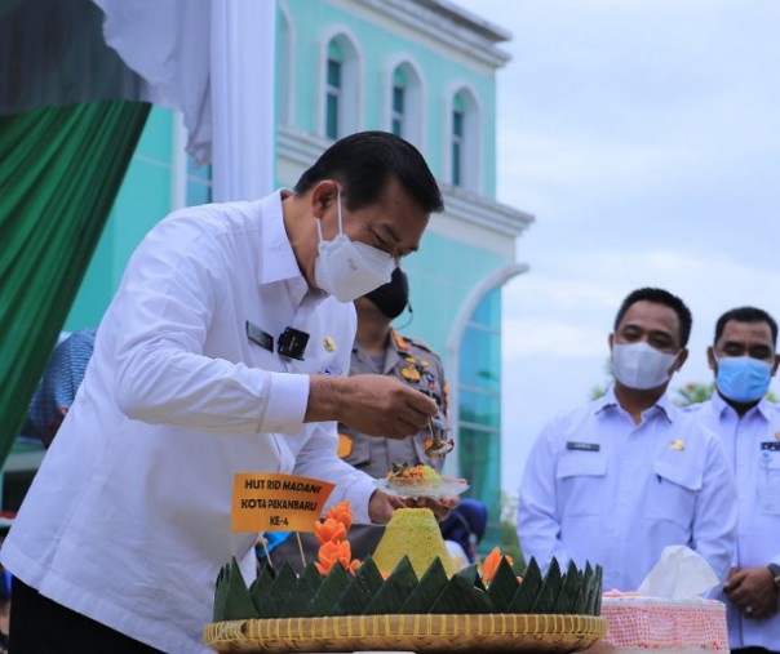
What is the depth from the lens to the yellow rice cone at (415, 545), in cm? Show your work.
Opposite edges: (371, 558), (452, 558)
Real size across the line of sight ≈ 11.6 cm
Size in the image = 452 - 371 = 81 px
Focal length ≈ 1380 px
Depth = focal length * real size / size in the image = 1380 * 11.6 / 81 = 197.6 cm
